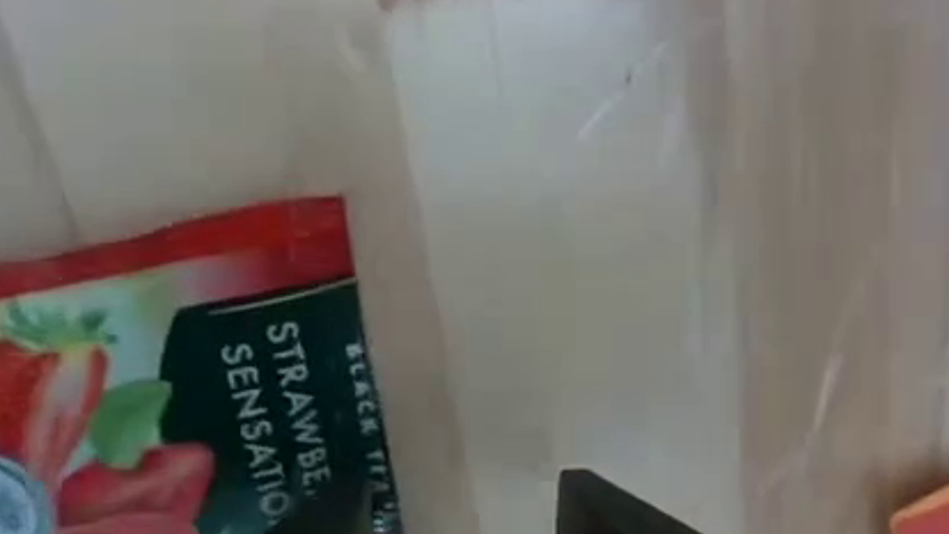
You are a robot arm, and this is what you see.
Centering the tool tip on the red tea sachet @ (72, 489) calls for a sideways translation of 6 centimetres to the left.
